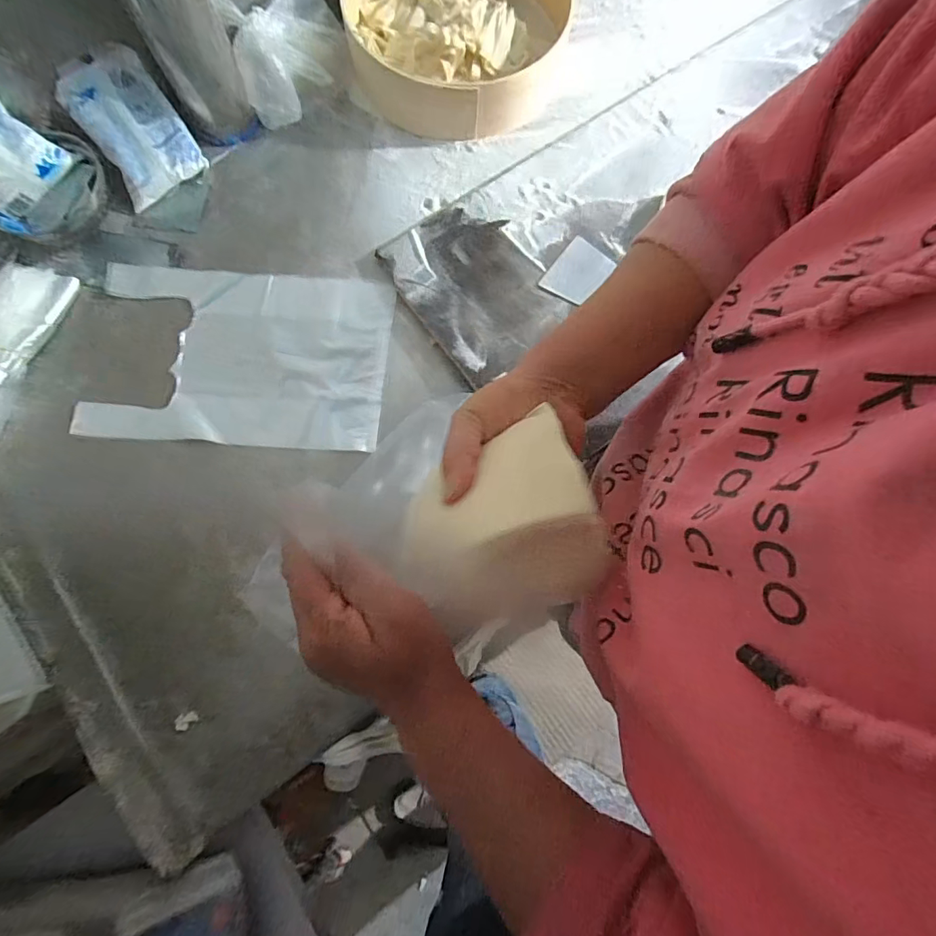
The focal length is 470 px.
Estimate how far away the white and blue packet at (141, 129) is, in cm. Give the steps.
Opposite edges: (82, 56), (175, 192)
Actual size ≈ 20.1 cm
Apparent size = sqrt((175 - 82)^2 + (192 - 56)^2) = 165 px
Distance = focal length * actual size / apparent size = 470 * 20.1 / 165 = 57.3 cm
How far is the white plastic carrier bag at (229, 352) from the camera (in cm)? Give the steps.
Opposite edges: (73, 409), (378, 428)
Actual size ≈ 35.6 cm
Apparent size = sqrt((378 - 73)^2 + (428 - 409)^2) = 306 px
Distance = focal length * actual size / apparent size = 470 * 35.6 / 306 = 54.7 cm
